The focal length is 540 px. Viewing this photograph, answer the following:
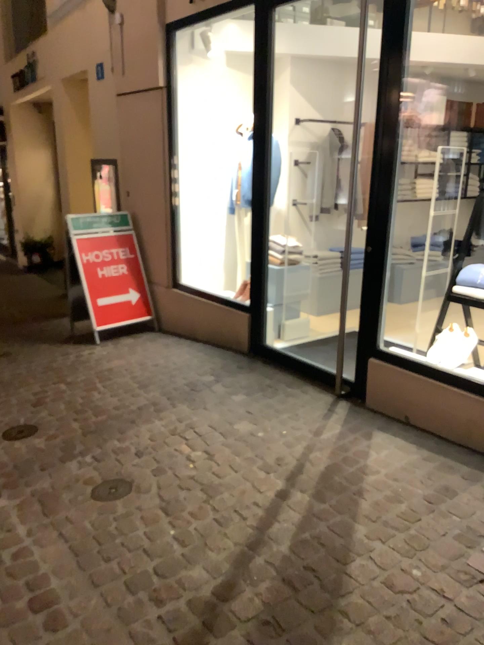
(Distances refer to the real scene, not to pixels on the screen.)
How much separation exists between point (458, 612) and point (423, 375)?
142cm

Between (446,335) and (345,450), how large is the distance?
990 millimetres

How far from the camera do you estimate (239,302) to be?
440cm

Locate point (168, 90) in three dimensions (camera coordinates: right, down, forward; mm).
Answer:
(-613, -1912, 4598)

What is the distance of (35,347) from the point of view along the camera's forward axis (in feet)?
15.8

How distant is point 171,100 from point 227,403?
8.88 feet

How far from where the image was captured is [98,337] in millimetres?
4996

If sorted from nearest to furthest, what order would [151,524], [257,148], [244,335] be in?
[151,524] → [257,148] → [244,335]

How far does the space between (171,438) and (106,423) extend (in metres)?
0.47

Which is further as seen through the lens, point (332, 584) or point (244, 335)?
point (244, 335)

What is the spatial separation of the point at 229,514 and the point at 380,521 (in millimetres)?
629

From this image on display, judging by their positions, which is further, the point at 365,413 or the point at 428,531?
the point at 365,413

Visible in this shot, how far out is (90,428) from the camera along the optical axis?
10.4 ft

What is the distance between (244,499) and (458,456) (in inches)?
44.1

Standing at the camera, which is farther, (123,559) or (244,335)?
(244,335)

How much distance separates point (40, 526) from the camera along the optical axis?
2.27 m

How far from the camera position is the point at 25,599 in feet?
6.10

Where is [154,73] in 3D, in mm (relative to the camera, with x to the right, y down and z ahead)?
(-764, -2123, 4734)

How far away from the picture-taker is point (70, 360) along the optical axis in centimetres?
440

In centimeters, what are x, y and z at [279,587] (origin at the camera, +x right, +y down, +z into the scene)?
(13, 94, 188)

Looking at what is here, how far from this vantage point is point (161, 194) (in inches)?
191

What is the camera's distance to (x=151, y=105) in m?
4.85

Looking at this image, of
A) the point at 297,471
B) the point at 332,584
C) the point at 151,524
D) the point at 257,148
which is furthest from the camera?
the point at 257,148
